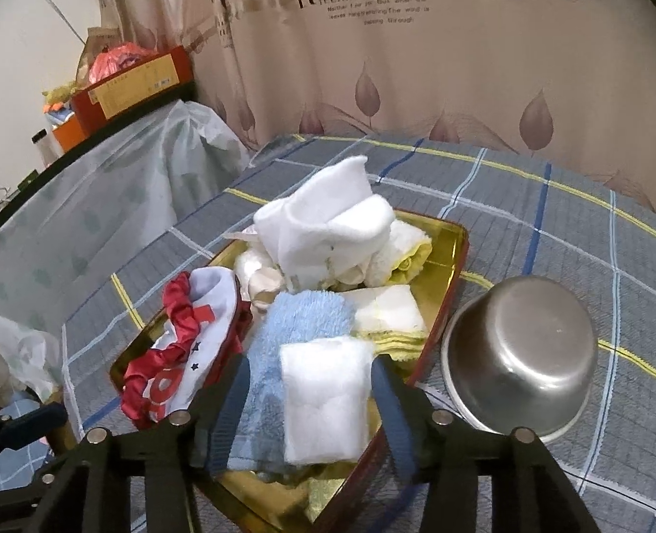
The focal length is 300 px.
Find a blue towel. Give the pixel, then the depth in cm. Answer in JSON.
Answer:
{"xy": [298, 329], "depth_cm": 15.4}

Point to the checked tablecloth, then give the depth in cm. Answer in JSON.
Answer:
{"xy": [551, 199], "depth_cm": 28.0}

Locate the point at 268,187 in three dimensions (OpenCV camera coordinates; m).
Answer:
(-0.085, -0.116, 0.416)

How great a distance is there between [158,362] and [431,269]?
20.9 cm

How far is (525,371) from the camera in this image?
0.413 feet

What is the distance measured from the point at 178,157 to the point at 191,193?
11.5 cm

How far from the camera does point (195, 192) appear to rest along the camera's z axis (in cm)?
76.9

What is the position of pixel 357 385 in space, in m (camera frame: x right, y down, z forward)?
(0.014, 0.052, 0.123)

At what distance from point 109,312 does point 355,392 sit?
30.8 centimetres

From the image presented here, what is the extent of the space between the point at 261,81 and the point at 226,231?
12.93 inches

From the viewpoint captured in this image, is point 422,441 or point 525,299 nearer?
point 422,441

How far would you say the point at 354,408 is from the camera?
0.392ft

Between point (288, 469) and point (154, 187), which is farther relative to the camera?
point (154, 187)

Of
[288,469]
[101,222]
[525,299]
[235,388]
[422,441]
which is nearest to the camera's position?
[422,441]

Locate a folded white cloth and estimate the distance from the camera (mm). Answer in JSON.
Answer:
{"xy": [324, 405], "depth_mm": 120}

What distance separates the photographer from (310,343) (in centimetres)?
13.2

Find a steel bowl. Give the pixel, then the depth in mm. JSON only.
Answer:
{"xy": [523, 357], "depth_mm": 130}

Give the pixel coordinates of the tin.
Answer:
[451, 276]

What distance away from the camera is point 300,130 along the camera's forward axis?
0.578 meters

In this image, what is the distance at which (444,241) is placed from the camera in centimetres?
21.9

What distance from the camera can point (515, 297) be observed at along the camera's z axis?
0.516 feet

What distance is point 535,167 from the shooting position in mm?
321
